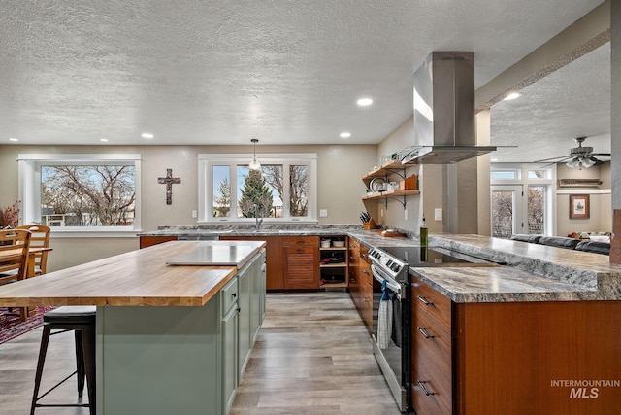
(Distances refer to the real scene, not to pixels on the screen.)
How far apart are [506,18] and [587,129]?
398 centimetres

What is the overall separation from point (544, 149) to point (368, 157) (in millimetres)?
3485

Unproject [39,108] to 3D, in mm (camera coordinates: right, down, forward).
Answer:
(-2834, -1034, 3225)

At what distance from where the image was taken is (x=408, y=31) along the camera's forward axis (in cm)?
185

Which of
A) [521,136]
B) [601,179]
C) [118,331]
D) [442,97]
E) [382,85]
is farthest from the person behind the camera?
[601,179]

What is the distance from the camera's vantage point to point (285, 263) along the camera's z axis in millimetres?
4406

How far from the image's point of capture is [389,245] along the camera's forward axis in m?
2.91

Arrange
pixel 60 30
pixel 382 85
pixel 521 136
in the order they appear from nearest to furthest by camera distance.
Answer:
pixel 60 30 < pixel 382 85 < pixel 521 136

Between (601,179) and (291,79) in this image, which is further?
(601,179)

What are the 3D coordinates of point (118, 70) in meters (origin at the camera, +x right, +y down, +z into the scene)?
(-1.46, -1.04, 2.35)

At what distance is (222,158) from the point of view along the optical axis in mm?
5148

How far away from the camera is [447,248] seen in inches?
101

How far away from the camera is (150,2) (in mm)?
1567

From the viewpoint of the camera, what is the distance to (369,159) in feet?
17.0

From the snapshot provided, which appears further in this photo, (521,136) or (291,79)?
(521,136)

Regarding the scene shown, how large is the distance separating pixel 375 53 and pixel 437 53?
43cm

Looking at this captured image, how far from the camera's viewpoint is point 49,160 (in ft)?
16.8

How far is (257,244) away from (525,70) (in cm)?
252

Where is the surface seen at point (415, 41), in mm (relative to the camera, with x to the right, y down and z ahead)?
(671, -1057, 1966)

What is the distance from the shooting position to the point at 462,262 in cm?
188

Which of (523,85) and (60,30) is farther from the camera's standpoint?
(523,85)

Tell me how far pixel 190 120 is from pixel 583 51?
141 inches

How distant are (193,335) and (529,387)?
1481 mm
